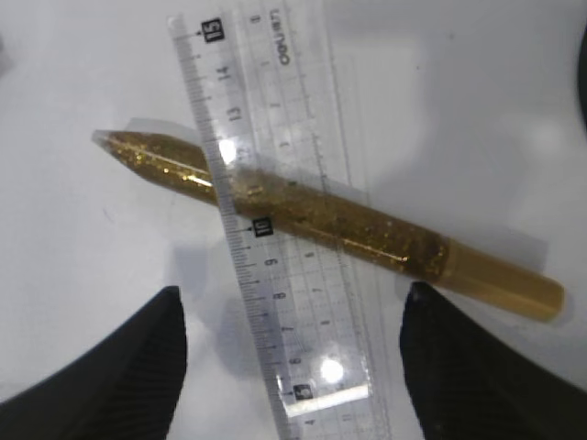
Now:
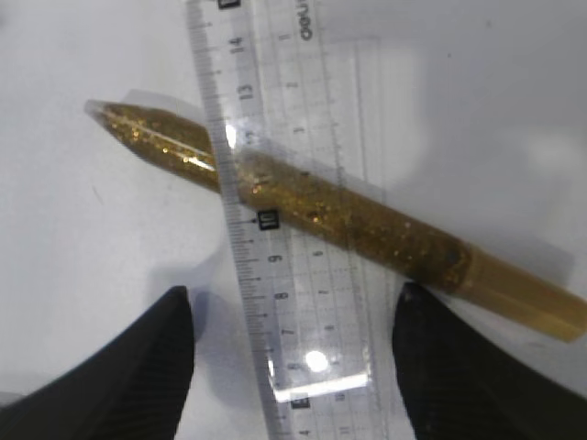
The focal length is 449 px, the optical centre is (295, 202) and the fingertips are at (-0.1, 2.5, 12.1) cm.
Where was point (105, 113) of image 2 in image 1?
[111, 140]
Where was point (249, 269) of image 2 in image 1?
[249, 273]
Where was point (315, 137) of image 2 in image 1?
[299, 149]
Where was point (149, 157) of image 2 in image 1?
[151, 177]
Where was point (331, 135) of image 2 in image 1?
[313, 147]
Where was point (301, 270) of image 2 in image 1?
[295, 271]
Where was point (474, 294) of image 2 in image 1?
[455, 283]
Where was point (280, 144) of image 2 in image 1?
[268, 158]
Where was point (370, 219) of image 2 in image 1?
[354, 220]
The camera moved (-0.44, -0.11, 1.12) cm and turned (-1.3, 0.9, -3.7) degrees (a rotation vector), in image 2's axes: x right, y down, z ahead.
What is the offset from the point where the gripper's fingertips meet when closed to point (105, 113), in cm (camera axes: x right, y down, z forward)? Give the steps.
Match in image 1: (111, 140)
Lens distortion: small
Corrected for the turn = (111, 140) rotated by (1.3, -0.9, 3.7) degrees = (107, 117)
Shift in y = 117 - 113 = 4 px, too small to triangulate
Depth by eye ≈ 10.9 cm
Right of the camera = (x - centre x) · depth / focal length = (105 - 295) · 10.9 / 449 = -4.6 cm
Down from the camera = (y - centre y) · depth / focal length = (113 - 202) · 10.9 / 449 = -2.2 cm
Offset = (right, down, depth) - fingertips = (-4.6, -2.2, 10.9) - (-0.1, 2.5, 12.1) = (-4.5, -4.7, -1.2) cm
Between the fingers? no
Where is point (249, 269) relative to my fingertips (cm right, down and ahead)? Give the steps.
Match in image 1: (249, 273)
Lens distortion: small
Corrected for the turn = (249, 273) rotated by (1.3, -0.9, 3.7) degrees = (238, 259)
Shift in x = 238 - 249 = -11 px
Pixels from centre = 238 - 295 = -57 px
Depth = (focal length · move right - pixels from centre · move ahead) / shift = (449 · (-0.44) - (-57) · 1.12) / (-11) = (-197.56 - (-63.84)) / (-11) = -133.72 / (-11) = 12.2 cm
Right of the camera = (x - centre x) · depth / focal length = (249 - 295) · 12.2 / 449 = -1.2 cm
Down from the camera = (y - centre y) · depth / focal length = (269 - 202) · 12.2 / 449 = 1.8 cm
Offset = (right, down, depth) - fingertips = (-1.2, 1.8, 12.2) - (-0.1, 2.5, 12.1) = (-1.1, -0.7, 0.1) cm
Between the fingers? yes
